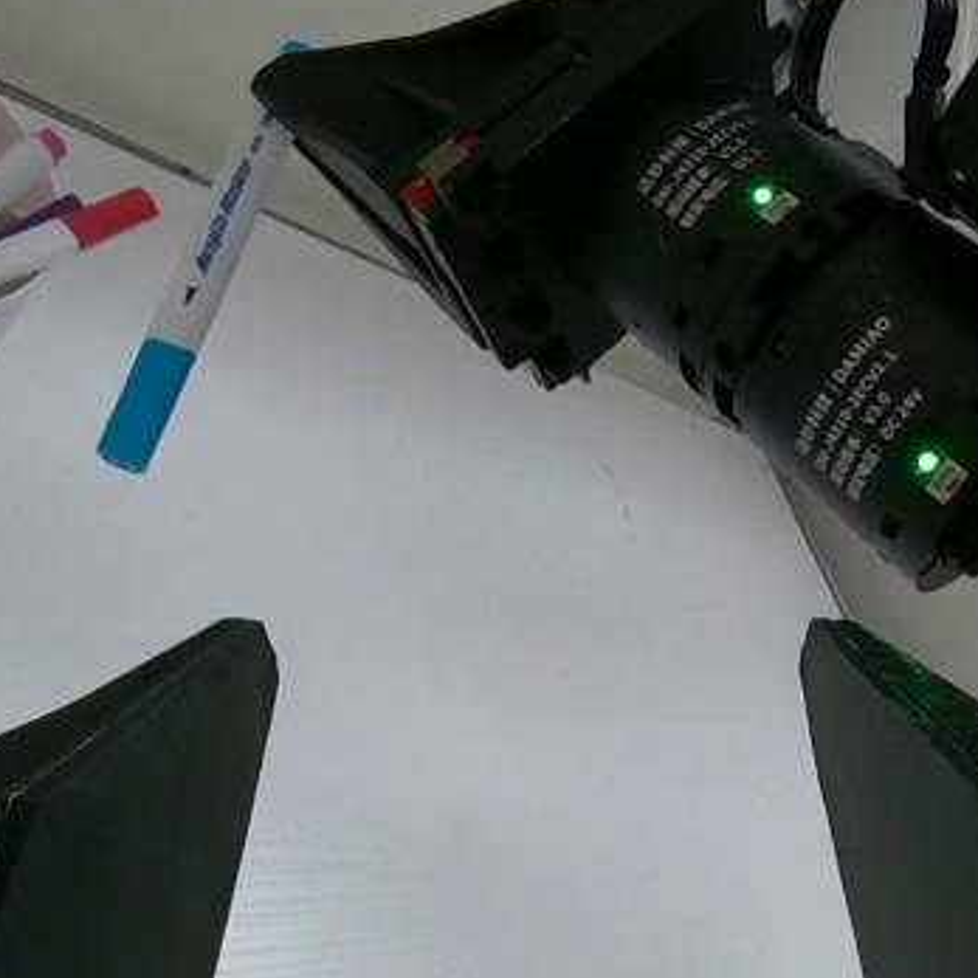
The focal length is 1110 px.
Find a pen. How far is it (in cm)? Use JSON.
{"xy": [260, 150], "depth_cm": 27.3}
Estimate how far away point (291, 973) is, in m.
0.38
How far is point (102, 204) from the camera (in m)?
0.36
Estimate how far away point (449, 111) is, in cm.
24.1
